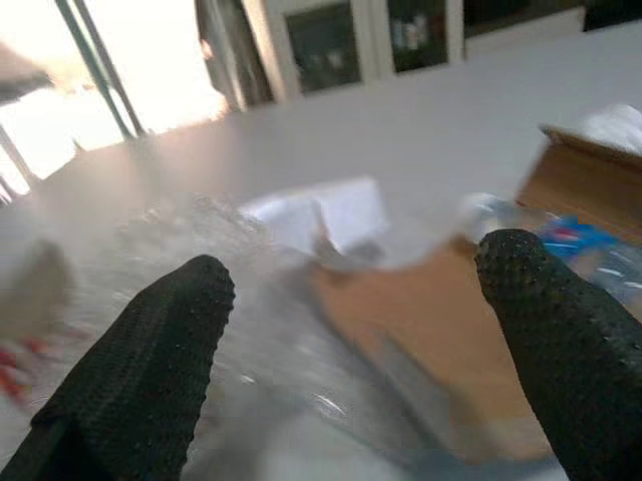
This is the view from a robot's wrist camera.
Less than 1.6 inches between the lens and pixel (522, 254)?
No.
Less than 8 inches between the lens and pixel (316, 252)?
No.
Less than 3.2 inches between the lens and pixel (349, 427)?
No.
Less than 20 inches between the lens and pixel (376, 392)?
Yes.
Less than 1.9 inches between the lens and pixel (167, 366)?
No.
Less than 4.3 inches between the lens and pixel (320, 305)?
No.
